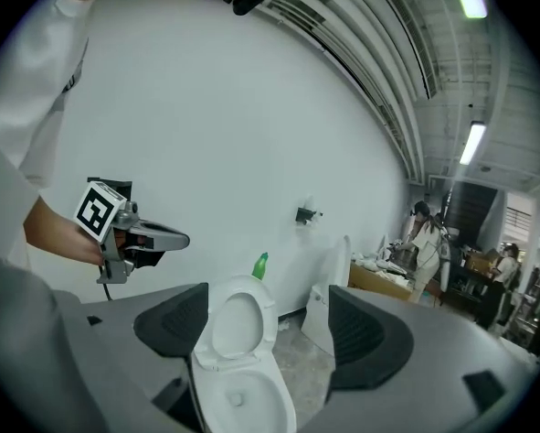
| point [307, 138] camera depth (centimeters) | 89 |
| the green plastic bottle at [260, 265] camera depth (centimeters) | 57 |
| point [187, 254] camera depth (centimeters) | 65 |
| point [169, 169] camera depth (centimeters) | 53 |
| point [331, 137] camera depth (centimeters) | 100 |
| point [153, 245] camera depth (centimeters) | 18 |
